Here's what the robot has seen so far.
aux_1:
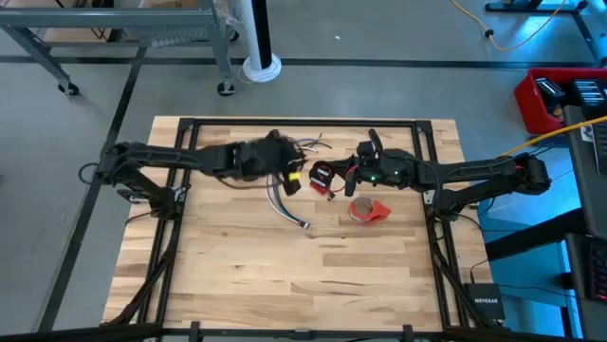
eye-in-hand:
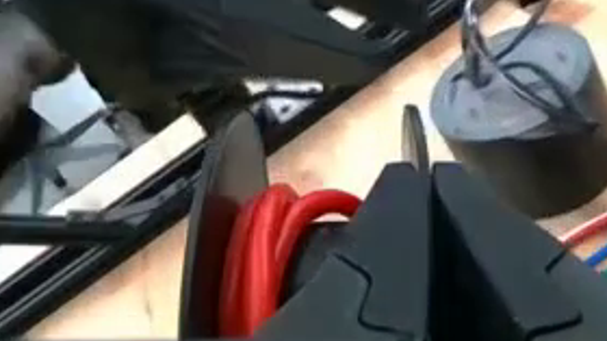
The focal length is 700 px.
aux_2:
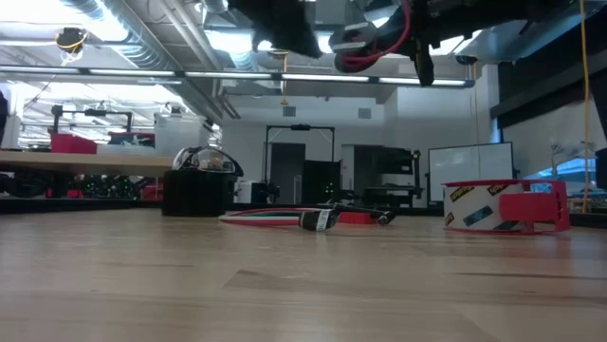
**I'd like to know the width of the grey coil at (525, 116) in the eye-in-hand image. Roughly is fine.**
101 millimetres

